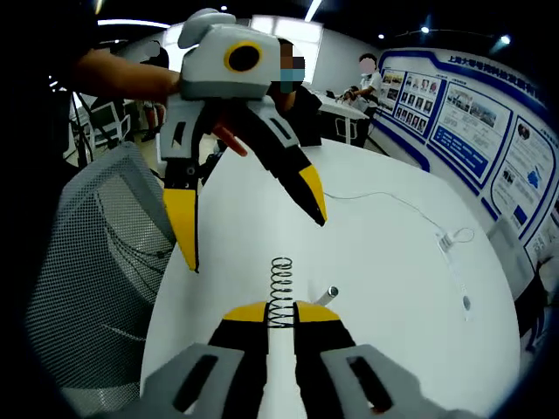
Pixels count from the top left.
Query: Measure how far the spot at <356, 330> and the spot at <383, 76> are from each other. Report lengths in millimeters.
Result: 4874 mm
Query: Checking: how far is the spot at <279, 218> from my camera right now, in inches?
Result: 12.7 in
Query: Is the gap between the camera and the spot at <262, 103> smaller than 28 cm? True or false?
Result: True
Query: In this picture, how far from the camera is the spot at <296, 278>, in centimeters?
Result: 24.5 cm
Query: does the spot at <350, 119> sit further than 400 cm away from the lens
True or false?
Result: False
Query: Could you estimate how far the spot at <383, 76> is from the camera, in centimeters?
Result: 288.0 cm
